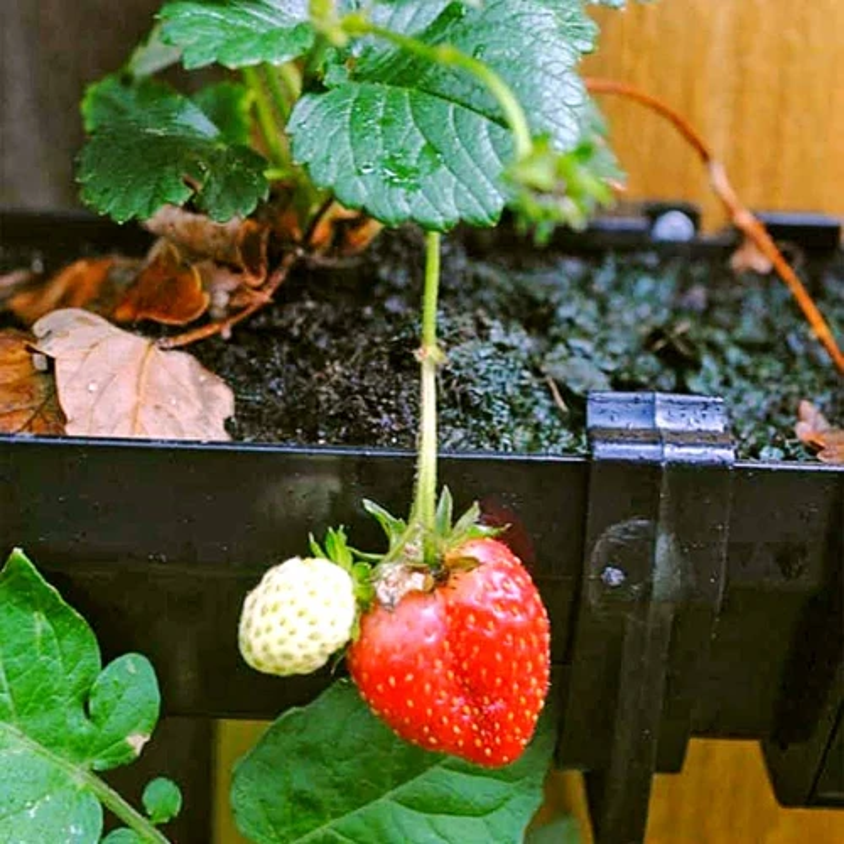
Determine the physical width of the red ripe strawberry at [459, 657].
3.6 cm
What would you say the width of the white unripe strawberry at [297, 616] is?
2.4 cm
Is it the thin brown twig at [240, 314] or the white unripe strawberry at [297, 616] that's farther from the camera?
the thin brown twig
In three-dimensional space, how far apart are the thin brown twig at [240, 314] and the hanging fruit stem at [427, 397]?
10.3 cm
